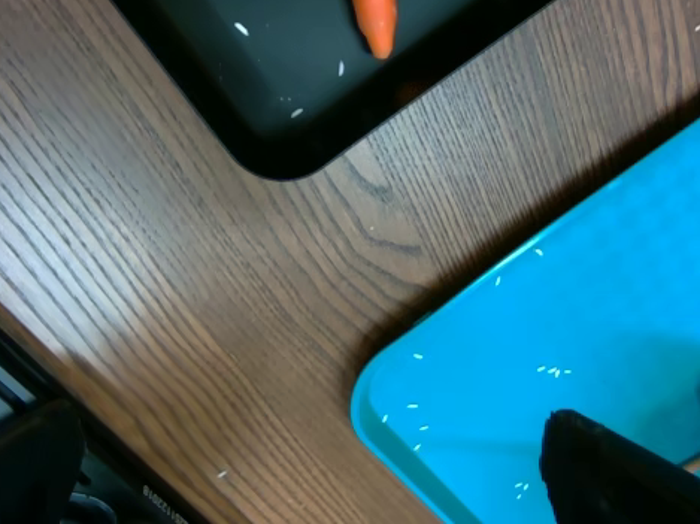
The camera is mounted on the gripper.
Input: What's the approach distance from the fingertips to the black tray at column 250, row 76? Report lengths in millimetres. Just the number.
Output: 151
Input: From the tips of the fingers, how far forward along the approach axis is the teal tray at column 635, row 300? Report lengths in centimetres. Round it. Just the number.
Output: 18
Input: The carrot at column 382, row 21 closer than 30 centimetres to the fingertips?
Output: yes
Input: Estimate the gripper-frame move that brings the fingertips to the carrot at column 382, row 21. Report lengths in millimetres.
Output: right: 28, up: 72 and forward: 144
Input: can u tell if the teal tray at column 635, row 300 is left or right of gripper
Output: right
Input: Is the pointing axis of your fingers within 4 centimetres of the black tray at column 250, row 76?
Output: no
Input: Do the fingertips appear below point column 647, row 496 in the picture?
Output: no
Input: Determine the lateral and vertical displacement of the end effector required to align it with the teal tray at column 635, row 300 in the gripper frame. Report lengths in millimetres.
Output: right: 193 and down: 78
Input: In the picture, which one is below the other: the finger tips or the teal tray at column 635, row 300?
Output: the finger tips
